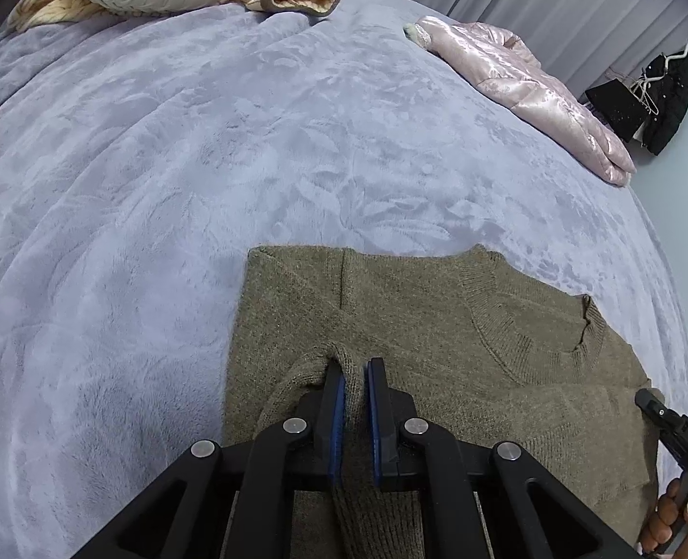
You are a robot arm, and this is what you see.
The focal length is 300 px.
(1) Hey, which is nearer the camera, the olive knit sweater seen at (452, 328) or point (215, 395)?
Solution: Point (215, 395)
(2) Need the farther of point (220, 144) and point (419, 428) from the camera.
Solution: Point (220, 144)
(3) Find which of the lavender bed seen at (210, 154) and point (534, 196) lies farther from the camera.
Solution: Point (534, 196)
